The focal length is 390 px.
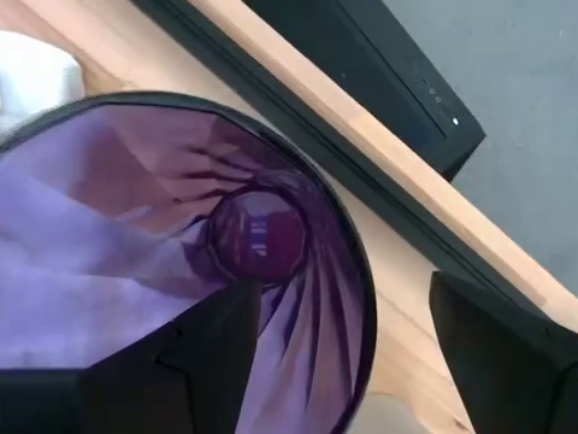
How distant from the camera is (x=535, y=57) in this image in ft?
3.364

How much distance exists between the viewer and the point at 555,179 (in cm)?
103.7

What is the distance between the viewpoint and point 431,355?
233 mm

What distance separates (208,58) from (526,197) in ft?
3.531

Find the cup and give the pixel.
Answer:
(175, 205)

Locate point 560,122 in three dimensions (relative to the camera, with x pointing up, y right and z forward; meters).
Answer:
(0.261, 0.748, 1.030)

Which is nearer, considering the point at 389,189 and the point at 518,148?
the point at 389,189

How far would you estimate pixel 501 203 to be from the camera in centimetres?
104.5

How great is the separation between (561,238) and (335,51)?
88.4 cm

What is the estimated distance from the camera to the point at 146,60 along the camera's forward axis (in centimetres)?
23.5

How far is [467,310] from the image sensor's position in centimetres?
8.3

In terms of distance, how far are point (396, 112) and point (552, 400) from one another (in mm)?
575

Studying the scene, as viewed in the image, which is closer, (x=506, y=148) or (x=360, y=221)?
(x=360, y=221)

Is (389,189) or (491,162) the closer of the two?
(389,189)

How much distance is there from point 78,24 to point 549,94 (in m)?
1.174

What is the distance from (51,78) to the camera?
0.720 ft

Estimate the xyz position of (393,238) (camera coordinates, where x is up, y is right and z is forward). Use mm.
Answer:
(-13, 62, 230)

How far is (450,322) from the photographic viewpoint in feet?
0.300
